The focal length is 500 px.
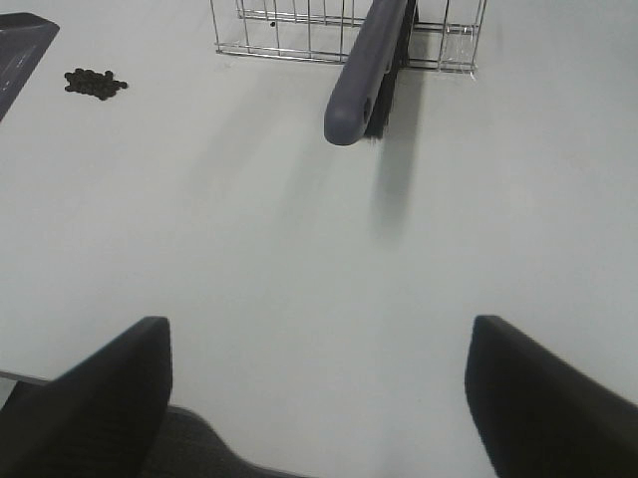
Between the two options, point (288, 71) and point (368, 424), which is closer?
point (368, 424)

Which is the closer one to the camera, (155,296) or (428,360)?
(428,360)

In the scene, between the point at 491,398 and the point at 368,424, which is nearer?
the point at 491,398

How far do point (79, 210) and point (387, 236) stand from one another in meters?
0.268

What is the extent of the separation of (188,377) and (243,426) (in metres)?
0.052

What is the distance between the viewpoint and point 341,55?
1.878ft

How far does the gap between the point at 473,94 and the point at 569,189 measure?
0.148 metres

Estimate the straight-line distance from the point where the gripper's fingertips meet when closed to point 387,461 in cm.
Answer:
22.6

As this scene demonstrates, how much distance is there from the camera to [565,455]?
0.079m

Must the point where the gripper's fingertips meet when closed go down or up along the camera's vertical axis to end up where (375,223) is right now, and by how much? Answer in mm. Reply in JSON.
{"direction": "up", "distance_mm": 30}

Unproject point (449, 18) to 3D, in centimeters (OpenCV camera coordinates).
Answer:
(15.9, -25.0, 61.7)

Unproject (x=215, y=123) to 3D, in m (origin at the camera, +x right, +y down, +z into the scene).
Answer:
(-0.105, -0.099, 0.506)

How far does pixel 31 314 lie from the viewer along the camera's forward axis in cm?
37.8

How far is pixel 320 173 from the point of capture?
0.459m

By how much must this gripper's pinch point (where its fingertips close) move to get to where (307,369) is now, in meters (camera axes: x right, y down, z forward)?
(-0.008, 0.071, 0.225)

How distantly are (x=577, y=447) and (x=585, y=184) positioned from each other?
0.421 m

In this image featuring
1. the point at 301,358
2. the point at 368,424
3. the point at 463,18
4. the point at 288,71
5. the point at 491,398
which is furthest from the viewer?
the point at 463,18

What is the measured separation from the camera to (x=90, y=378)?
0.086 meters

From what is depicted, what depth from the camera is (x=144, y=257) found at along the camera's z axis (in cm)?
40.7

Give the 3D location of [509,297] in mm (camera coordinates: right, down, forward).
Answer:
(143, 57, 376)

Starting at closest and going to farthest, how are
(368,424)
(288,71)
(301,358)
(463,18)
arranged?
(368,424), (301,358), (288,71), (463,18)

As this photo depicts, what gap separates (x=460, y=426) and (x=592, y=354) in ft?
0.361

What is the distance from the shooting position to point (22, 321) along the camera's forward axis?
37.5 centimetres

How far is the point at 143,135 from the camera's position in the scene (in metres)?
0.496

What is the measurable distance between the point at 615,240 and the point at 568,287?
0.215ft

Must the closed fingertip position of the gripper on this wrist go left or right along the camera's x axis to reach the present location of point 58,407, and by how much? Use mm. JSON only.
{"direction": "left", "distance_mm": 40}

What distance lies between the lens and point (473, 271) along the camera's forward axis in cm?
39.0
